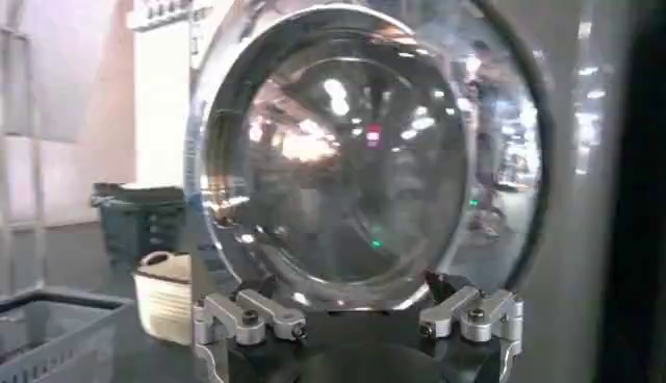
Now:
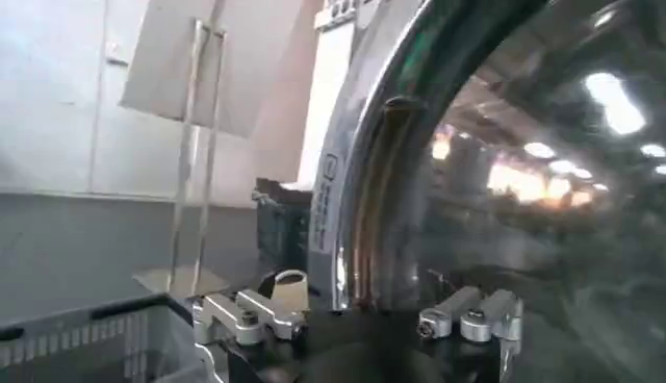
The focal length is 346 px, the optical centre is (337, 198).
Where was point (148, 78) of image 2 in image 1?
out of view
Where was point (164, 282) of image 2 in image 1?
hidden
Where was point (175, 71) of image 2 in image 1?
out of view
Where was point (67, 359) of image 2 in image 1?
out of view
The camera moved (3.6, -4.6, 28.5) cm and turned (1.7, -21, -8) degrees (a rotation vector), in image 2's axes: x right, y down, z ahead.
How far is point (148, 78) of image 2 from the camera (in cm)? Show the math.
Same point in image 1: out of view, so can't triangulate
Depth by eye ≈ 116.3 cm
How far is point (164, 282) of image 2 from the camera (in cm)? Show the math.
Same point in image 1: hidden, so can't triangulate
Depth by eye ≈ 134.7 cm
